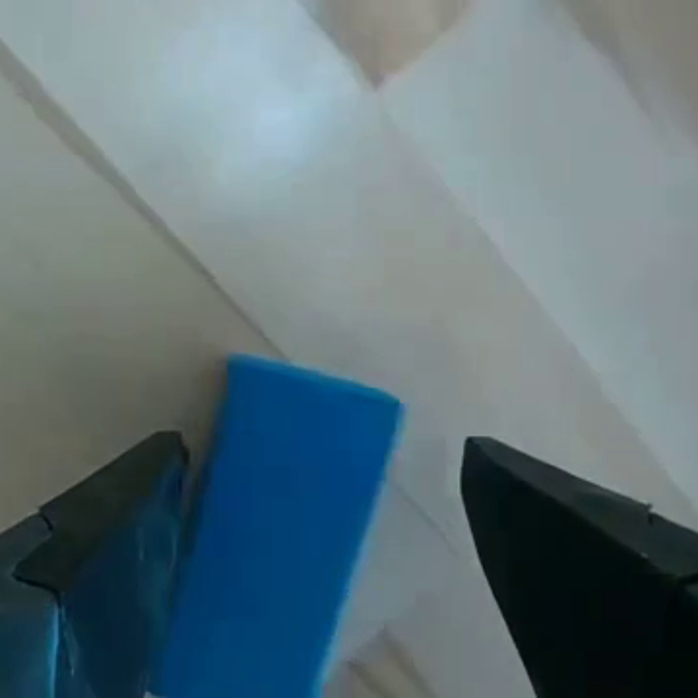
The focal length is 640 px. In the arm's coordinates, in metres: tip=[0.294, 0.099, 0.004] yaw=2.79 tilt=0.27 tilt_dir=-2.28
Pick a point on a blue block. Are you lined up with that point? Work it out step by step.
Blue block: at (305, 437)
Going straight down, the gripper lands at: (329, 462)
Offset right in the image ≈ -0.005 m
Offset up in the image ≈ 0.005 m
Image right, in the arm's axes = (cos(yaw), sin(yaw)) = (cos(2.79), sin(2.79)) = (-0.939, 0.344)
Image up, in the arm's axes = (-sin(yaw), cos(yaw)) = (-0.344, -0.939)
Move = offset right × image right + offset up × image up = -0.005 × (-0.939, 0.344) + 0.005 × (-0.344, -0.939) = (0.003, -0.006) m
New position = tip + move = (0.294, 0.099) + (0.003, -0.006) = (0.297, 0.093) m
Distance to move = √(0.003² + (-0.006)²) = 0.007 m
Lined up (within 0.02 m)? 0.007 < 0.02, so yes
